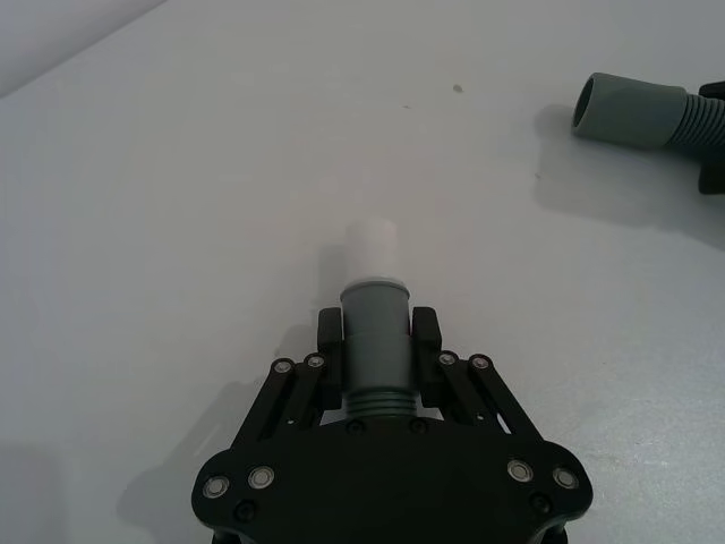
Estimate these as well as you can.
ok so point (613, 371) and point (288, 251), which one is further away from the camera in this shot Answer: Point (288, 251).
Determine the additional camera distance of point (375, 74) over point (210, 185). (in centimeters) Answer: 3.6 centimetres.
How far into the scene is point (406, 314), counting from the camera (centimeters)? Answer: 16.1 centimetres.
Point (340, 66) closer than 20 centimetres to the lens? Answer yes or no. Answer: No.
